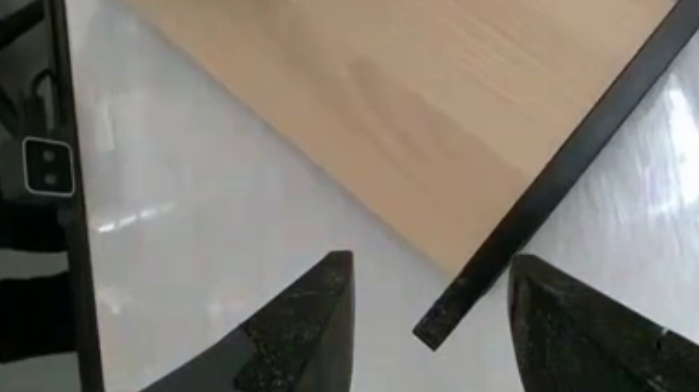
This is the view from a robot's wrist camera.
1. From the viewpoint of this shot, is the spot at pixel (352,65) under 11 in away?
no
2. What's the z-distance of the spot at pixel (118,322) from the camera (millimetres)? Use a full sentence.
The camera is separated from the spot at pixel (118,322) by 477 mm.
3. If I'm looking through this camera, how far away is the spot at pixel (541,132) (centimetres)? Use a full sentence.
Looking through the camera, the spot at pixel (541,132) is about 34.1 cm away.
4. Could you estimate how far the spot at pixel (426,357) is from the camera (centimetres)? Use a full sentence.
From the viewpoint of this photo, the spot at pixel (426,357) is 40.1 cm away.
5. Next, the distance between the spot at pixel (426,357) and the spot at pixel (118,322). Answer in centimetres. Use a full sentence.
distance from the spot at pixel (426,357) to the spot at pixel (118,322) is roughly 24.4 cm
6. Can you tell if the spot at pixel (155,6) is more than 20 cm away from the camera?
yes
